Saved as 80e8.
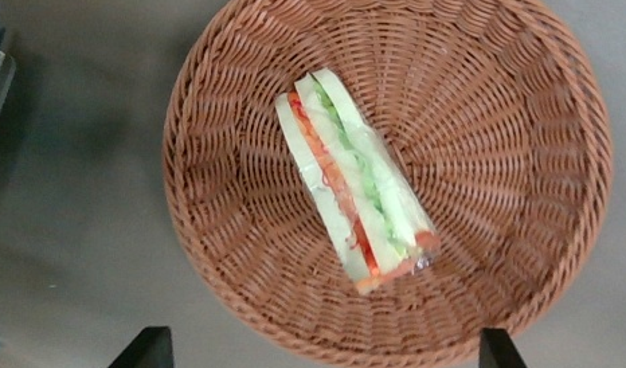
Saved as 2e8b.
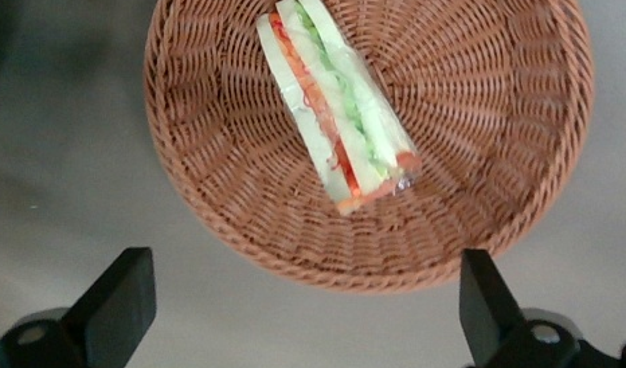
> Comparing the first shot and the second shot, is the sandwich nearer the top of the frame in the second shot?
yes
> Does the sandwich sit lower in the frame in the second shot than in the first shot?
no
